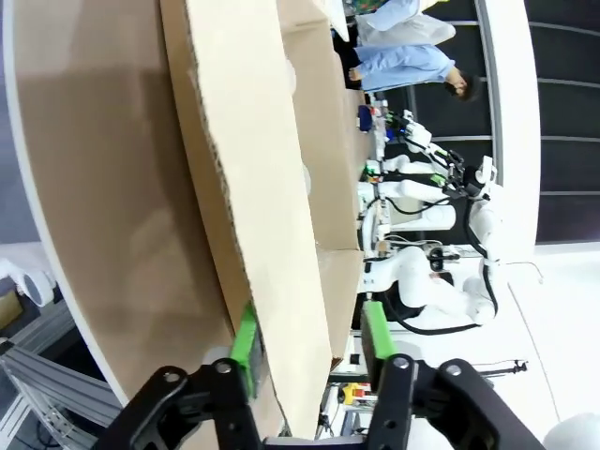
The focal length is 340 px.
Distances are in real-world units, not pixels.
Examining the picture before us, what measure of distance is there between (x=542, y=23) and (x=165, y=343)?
18.565 ft

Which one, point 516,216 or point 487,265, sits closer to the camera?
point 487,265

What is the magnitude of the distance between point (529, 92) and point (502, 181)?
1412 millimetres

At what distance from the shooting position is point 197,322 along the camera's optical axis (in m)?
0.273

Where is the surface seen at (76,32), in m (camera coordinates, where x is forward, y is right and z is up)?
(0.148, -0.134, 0.119)

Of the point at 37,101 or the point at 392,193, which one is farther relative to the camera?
the point at 392,193

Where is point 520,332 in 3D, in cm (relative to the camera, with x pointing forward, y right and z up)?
(352.2, 279.2, -129.0)

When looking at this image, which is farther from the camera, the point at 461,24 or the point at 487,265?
the point at 461,24

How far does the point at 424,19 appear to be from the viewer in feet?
8.030

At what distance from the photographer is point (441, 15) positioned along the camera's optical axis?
3774mm

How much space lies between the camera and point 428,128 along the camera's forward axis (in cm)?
460.7

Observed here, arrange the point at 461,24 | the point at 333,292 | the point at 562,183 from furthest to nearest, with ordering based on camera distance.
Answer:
1. the point at 562,183
2. the point at 461,24
3. the point at 333,292

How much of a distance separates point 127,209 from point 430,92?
16.377 ft

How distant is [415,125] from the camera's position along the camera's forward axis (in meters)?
2.232

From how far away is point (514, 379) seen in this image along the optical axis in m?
2.955

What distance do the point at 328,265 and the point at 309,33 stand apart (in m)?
0.393

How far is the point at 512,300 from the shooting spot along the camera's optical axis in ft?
13.293

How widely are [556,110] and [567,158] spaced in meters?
0.798

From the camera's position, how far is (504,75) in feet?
12.304

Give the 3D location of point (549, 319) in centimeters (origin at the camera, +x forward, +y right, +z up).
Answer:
(352.1, 330.6, -117.7)

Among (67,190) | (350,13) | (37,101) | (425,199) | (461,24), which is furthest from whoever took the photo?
(461,24)

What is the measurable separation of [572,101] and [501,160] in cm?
161.0

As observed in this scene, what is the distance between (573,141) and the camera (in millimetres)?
3893
